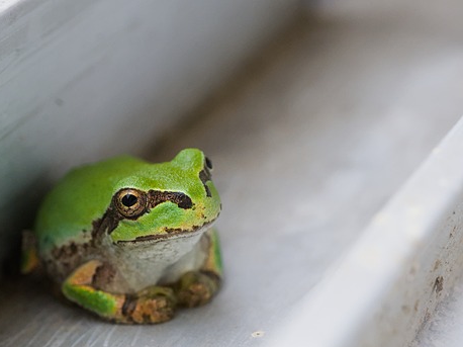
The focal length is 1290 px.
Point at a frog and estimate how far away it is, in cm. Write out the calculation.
Position in the image: (131, 238)
Edges: (22, 252), (214, 228)
Apparent size = √((214 - 22)² + (252 - 228)²) = 193 px
True size ≈ 2.6 cm
Distance = focal length × true size / apparent size = 1290 × 2.6 / 193 = 17.4 cm
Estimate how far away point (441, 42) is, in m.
0.228
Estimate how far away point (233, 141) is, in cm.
21.1
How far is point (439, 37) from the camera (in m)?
0.229
